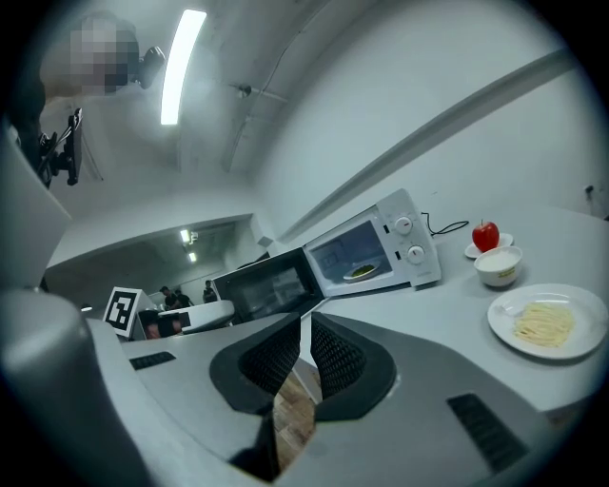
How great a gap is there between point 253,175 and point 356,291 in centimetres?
270.2

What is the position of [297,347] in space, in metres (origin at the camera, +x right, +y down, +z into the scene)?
(-0.006, 0.079, 0.095)

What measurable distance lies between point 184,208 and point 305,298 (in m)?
2.392

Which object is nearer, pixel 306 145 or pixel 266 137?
pixel 306 145

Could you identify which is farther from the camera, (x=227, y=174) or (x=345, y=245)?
(x=227, y=174)

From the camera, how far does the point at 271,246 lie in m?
2.614

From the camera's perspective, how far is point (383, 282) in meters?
0.401

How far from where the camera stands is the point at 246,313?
39.0 centimetres

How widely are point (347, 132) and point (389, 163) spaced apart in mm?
485

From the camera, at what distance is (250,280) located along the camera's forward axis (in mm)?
432

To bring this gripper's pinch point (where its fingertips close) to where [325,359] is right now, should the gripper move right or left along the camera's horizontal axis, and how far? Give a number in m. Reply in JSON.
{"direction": "right", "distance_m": 0.021}

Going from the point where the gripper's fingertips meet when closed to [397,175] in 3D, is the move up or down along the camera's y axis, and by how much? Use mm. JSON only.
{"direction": "up", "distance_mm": 629}

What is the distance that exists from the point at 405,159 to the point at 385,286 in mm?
1148

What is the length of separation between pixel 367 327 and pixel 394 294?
1.201 ft

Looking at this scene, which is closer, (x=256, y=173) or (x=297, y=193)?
(x=297, y=193)

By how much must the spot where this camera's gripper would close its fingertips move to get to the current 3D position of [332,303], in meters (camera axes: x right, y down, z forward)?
(0.108, 0.176, 0.408)

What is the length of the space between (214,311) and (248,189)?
2841mm

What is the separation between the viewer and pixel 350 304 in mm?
442

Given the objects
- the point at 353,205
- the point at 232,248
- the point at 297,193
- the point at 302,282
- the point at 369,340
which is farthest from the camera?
the point at 232,248

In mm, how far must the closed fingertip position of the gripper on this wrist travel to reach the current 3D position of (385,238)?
357

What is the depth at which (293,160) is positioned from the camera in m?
1.704

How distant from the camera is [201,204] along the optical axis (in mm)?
1992

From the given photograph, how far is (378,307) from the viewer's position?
341 millimetres

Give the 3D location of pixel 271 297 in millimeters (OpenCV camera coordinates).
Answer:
(-113, 180, 457)

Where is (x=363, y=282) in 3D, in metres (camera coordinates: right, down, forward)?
(0.191, 0.129, 0.452)

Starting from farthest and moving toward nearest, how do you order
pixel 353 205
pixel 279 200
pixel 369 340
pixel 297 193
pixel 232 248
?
1. pixel 232 248
2. pixel 279 200
3. pixel 297 193
4. pixel 353 205
5. pixel 369 340

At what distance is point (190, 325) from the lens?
0.151 meters
